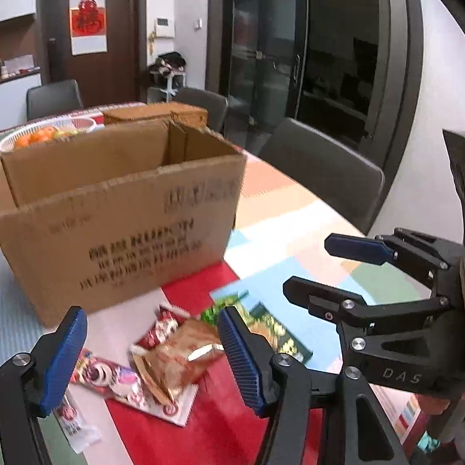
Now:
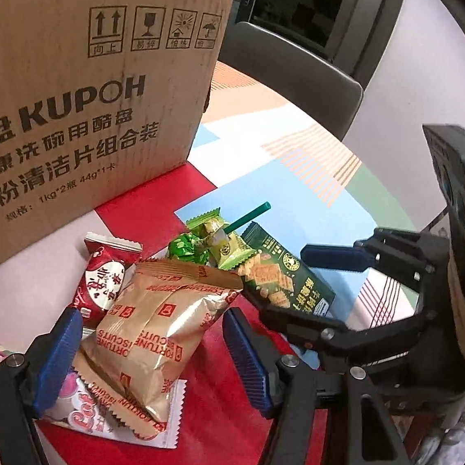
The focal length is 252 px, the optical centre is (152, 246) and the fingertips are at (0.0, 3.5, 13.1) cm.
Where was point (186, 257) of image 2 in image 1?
[209, 320]
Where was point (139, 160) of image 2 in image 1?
[189, 261]
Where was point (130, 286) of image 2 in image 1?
[177, 331]
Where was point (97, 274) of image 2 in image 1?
[162, 324]
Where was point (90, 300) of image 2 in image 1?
[155, 337]
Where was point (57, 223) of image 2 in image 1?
[138, 292]
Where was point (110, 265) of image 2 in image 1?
[170, 321]
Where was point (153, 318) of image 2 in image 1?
[184, 349]
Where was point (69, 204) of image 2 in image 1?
[147, 283]
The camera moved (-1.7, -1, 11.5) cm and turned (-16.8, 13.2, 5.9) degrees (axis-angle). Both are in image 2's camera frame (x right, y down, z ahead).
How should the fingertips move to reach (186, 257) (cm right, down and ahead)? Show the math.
Match in image 1: (209, 320)
Lens distortion: too large to triangulate
Depth ≈ 14.2 cm
Right of the camera = (x - centre x) × depth / focal length = (186 - 152) × 14.2 / 252 = 1.9 cm
Down from the camera = (y - centre y) × depth / focal length = (257 - 246) × 14.2 / 252 = 0.6 cm
Offset = (right, down, depth) - fingertips = (1.9, 0.6, 14.2) - (0.0, 3.5, 13.1) = (1.9, -2.9, 1.1) cm
If I closed now, would that point be between the fingertips? no
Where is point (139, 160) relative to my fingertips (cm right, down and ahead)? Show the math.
Match in image 1: (189, 261)
Lens distortion: too large to triangulate
Depth ≈ 16.0 cm
Right of the camera ≈ -0.9 cm
Down from the camera ≈ -5.7 cm
Offset = (right, down, depth) - fingertips = (-0.9, -5.7, 16.0) - (0.0, 3.5, 13.1) = (-0.9, -9.2, 2.9) cm
If I closed now, would that point be between the fingertips? no
